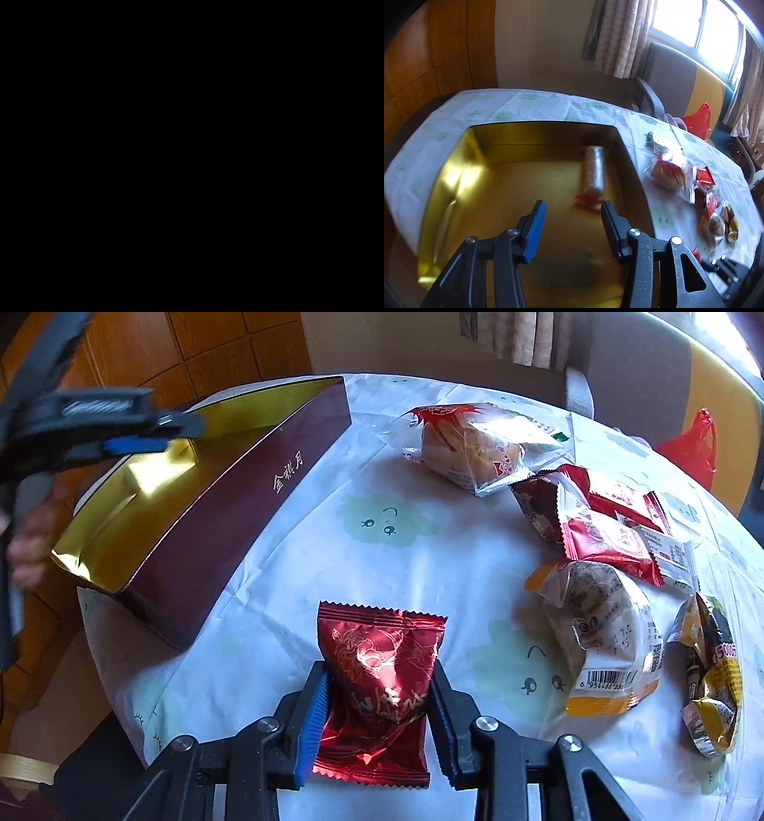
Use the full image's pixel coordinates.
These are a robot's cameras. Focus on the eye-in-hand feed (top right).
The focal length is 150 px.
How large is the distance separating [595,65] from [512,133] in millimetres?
976

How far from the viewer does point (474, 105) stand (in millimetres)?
372

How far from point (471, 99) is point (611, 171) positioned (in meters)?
0.531

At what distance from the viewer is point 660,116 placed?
1.790 feet

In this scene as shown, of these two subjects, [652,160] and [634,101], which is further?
[634,101]

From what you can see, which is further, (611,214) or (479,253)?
(611,214)

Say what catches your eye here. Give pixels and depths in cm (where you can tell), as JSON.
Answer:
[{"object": "gold-lined box", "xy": [517, 180], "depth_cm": 21.9}, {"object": "red plastic bag", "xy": [697, 121]}, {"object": "chair", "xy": [676, 78], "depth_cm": 71.1}]

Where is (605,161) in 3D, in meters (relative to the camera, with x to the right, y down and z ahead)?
(0.059, -0.006, 0.258)

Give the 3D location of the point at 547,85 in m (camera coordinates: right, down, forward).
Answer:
(-0.246, -0.808, 1.294)

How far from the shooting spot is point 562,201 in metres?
0.205

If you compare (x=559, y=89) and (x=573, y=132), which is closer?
(x=573, y=132)

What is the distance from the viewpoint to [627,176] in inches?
7.97

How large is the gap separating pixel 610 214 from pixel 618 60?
1019mm

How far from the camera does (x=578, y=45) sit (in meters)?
0.938

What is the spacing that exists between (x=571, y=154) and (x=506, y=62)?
1.580 m

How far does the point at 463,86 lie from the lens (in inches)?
35.13

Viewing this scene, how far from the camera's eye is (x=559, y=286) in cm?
12.9

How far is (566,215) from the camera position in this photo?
0.192 m
